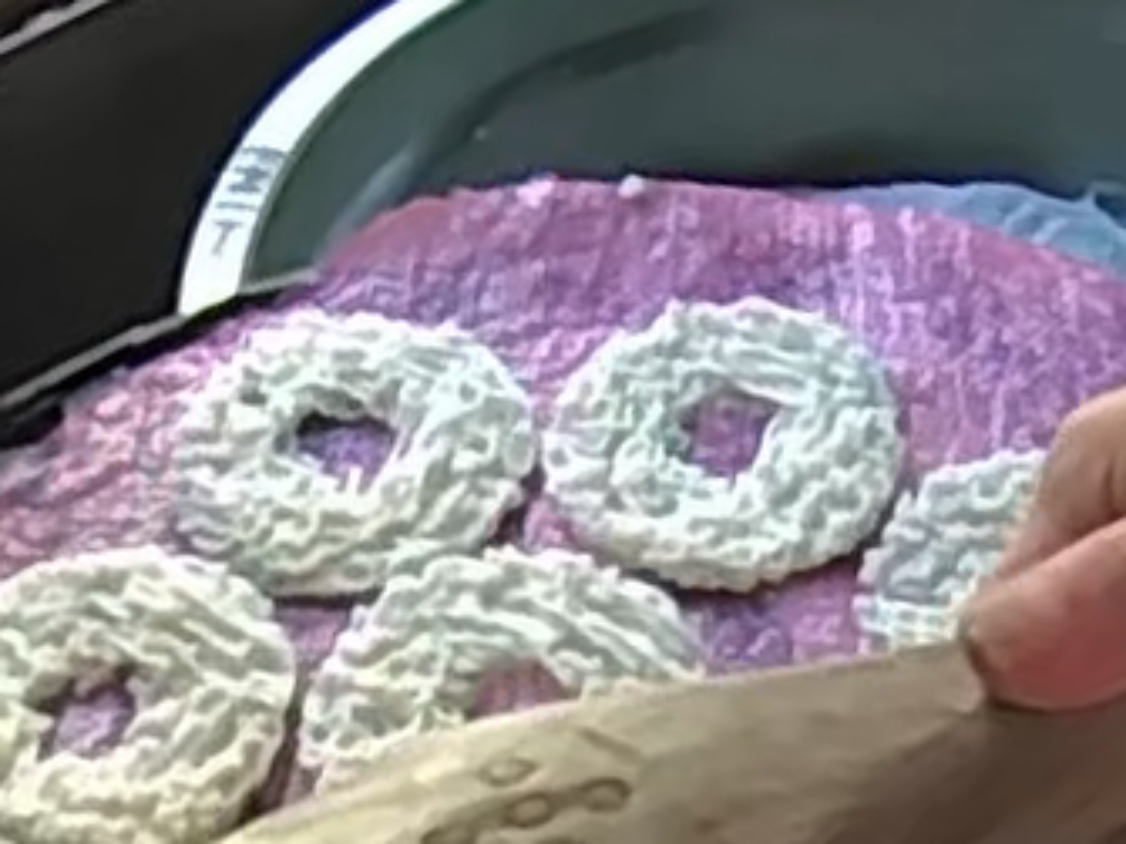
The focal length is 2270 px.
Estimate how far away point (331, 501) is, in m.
0.507
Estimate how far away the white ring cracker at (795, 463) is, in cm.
52.1
